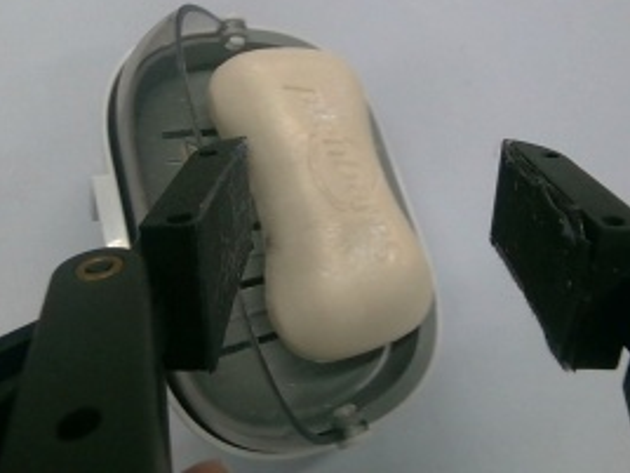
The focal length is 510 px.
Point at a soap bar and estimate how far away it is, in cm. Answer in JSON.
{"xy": [349, 290], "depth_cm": 12.4}
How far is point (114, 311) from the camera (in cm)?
6.7
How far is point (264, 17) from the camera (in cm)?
21.2
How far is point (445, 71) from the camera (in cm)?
21.5
